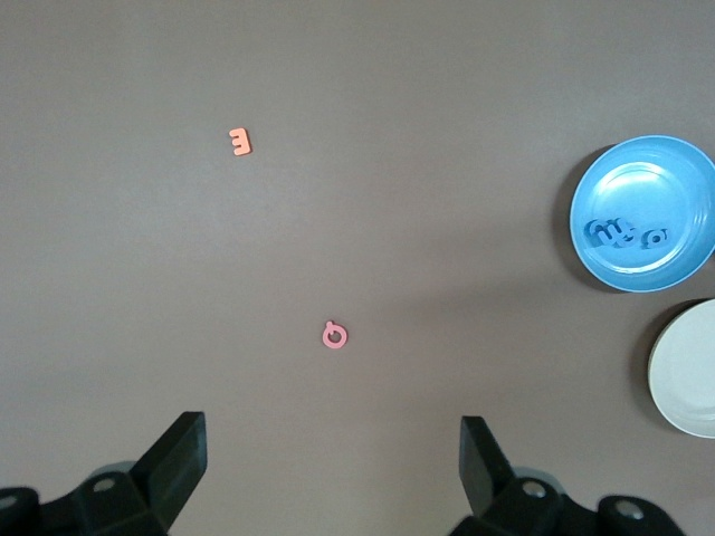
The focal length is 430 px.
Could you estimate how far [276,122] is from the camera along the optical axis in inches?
21.73

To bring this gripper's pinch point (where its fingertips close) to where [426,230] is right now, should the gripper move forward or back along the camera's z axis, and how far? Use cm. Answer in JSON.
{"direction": "forward", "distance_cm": 40.9}

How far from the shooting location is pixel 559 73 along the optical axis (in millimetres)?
543

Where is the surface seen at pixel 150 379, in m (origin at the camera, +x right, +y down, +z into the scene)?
(-0.296, 0.149, 0.604)

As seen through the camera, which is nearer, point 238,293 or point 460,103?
point 460,103

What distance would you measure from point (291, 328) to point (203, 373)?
13.9 centimetres

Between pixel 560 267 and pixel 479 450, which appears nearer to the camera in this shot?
pixel 479 450

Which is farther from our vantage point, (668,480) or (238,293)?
(668,480)

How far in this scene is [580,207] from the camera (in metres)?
0.560

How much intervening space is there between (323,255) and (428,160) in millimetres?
184

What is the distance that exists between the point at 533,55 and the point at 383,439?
549mm

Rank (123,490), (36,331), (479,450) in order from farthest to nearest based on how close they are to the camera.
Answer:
1. (36,331)
2. (479,450)
3. (123,490)

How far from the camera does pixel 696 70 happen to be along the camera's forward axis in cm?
54.2

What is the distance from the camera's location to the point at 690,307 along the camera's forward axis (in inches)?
22.40

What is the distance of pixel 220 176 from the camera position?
56.2 cm

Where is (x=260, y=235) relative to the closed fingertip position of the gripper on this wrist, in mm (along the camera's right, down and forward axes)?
(-122, -112, 410)

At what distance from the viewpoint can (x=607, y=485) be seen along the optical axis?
0.628 metres

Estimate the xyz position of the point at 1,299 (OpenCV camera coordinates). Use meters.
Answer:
(-0.491, 0.037, 0.587)

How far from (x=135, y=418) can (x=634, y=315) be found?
2.335 feet

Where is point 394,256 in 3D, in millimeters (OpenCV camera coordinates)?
(45, -22, 578)

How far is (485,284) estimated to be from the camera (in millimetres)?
584

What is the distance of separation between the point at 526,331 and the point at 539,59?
1.156 ft

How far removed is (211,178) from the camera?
56.3 cm

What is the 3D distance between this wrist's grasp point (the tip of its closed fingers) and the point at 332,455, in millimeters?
499

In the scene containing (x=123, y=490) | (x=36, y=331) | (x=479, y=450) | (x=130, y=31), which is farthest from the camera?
(x=36, y=331)

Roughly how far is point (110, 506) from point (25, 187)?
62.9 centimetres

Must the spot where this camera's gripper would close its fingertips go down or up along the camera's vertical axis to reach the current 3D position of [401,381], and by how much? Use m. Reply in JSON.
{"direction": "down", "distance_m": 0.089}
